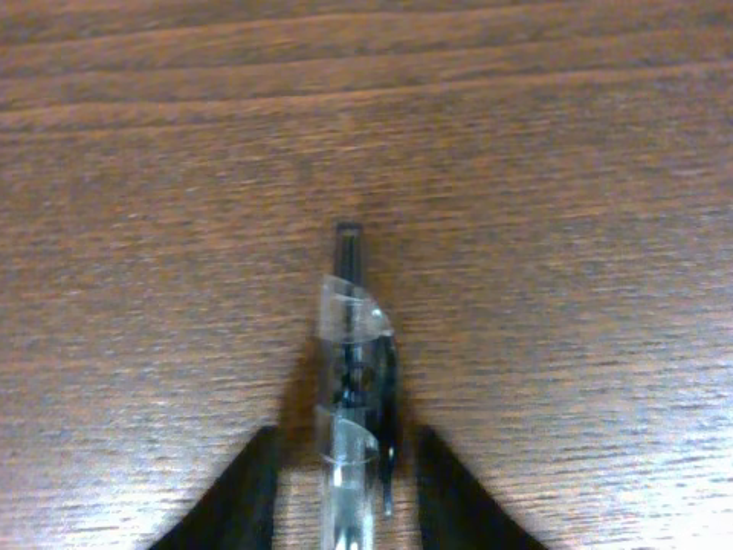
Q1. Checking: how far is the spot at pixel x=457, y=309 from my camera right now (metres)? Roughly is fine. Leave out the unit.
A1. 0.10

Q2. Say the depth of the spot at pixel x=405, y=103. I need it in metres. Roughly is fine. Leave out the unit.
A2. 0.09

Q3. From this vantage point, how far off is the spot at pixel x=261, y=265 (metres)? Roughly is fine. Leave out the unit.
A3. 0.10

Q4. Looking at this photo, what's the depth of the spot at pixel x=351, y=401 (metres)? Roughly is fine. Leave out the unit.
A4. 0.10

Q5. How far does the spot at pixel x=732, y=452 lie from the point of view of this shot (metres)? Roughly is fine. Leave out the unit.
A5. 0.10

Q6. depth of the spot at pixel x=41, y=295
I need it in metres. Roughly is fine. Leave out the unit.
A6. 0.10

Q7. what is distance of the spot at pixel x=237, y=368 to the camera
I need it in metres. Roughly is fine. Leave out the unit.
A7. 0.10

